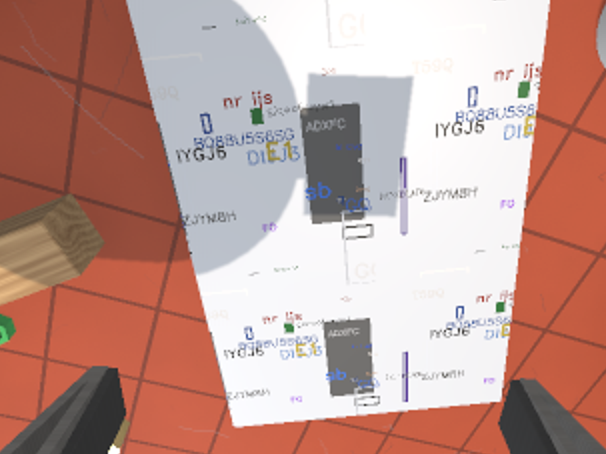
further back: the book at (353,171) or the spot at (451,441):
The spot at (451,441).
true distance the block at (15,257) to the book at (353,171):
125 mm.
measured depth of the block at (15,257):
174 mm.
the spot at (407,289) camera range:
198 mm.
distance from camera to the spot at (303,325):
206 mm.
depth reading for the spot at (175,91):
162 mm.
